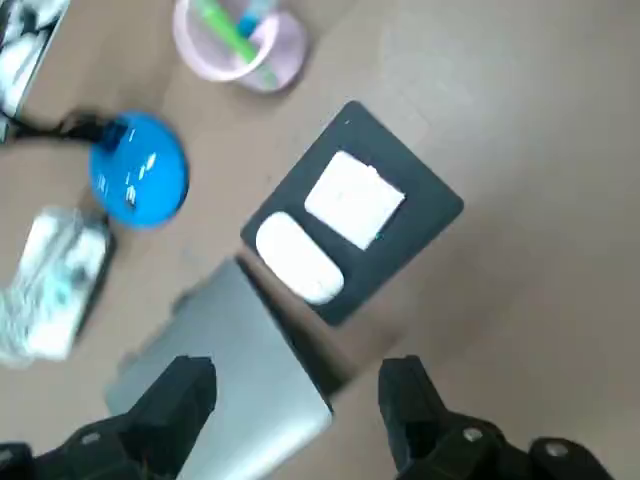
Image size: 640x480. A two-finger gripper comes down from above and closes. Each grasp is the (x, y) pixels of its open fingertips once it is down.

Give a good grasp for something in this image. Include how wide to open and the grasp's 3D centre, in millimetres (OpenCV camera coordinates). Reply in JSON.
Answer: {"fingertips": [[280, 284], [327, 231]], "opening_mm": 89, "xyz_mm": [-23, 17, 450]}

